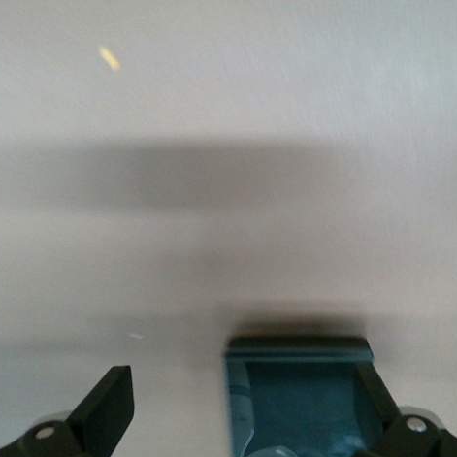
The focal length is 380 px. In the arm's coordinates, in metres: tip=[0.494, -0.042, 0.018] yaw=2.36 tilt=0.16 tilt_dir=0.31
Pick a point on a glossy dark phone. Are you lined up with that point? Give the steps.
Glossy dark phone: at (300, 398)
Spot straight below the gripper: (248, 348)
Offset right in the image ≈ 0.025 m
Offset up in the image ≈ -0.026 m
Image right, in the arm's axes = (cos(yaw), sin(yaw)) = (cos(2.36), sin(2.36)) = (-0.710, 0.704)
Image up, in the arm's axes = (-sin(yaw), cos(yaw)) = (-0.704, -0.710)
Move = offset right × image right + offset up × image up = 0.025 × (-0.710, 0.704) + (-0.026) × (-0.704, -0.710) = (0.001, 0.036) m
Goal = tip + move = (0.494, -0.042) + (0.001, 0.036) = (0.495, -0.006) m
Length of the move = √(0.001² + 0.036²) = 0.036 m
Lined up (within 0.02 m)? 0.036 ≥ 0.02, so no
